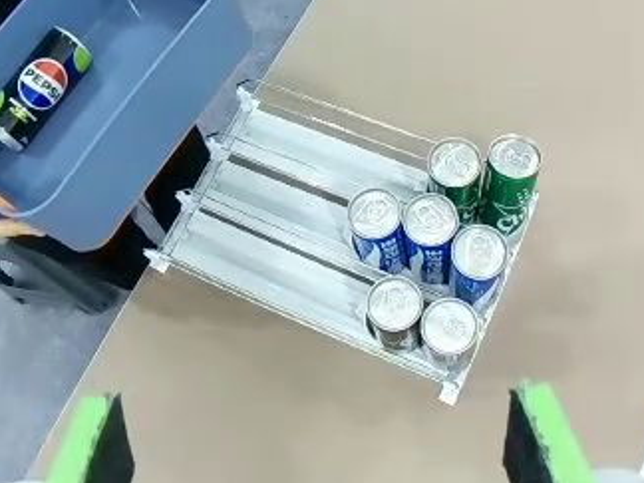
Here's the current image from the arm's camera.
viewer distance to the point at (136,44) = 69 centimeters
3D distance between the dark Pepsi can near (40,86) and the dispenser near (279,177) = 31 centimeters
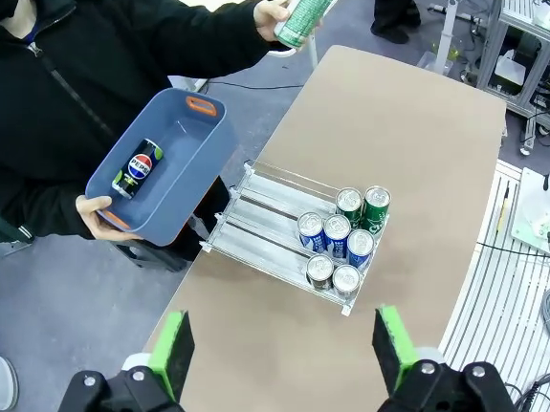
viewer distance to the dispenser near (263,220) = 83 centimeters
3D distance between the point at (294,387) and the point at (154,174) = 55 centimeters
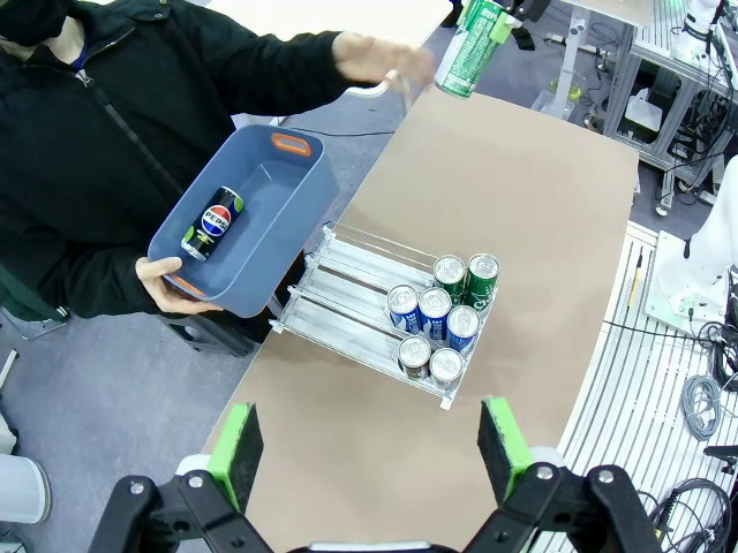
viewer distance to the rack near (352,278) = 84 centimeters
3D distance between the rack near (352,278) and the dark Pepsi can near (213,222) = 32 centimeters
